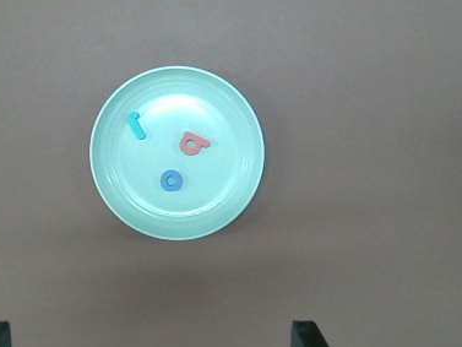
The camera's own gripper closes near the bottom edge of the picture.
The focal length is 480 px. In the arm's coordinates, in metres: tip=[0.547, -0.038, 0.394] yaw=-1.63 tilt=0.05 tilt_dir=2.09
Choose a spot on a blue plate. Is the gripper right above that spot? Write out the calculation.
Blue plate: pixel (177, 137)
Where the gripper would land: (188, 166)
Gap right in the image ≈ -0.012 m
Gap up in the image ≈ 0.033 m
Image right, in the arm's axes = (cos(yaw), sin(yaw)) = (cos(-1.63), sin(-1.63)) = (-0.059, -0.998)
Image up, in the arm's axes = (-sin(yaw), cos(yaw)) = (0.998, -0.059)
Move = gap right * image right + gap up * image up = -0.012 * (-0.059, -0.998) + 0.033 * (0.998, -0.059) = (0.034, 0.010) m
New position = tip + move = (0.547, -0.038) + (0.034, 0.010) = (0.581, -0.028) m
Length of the move = sqrt(0.034^2 + 0.010^2) = 0.035 m
Lined up (within 0.02 m)? 0.035 >= 0.02, so no
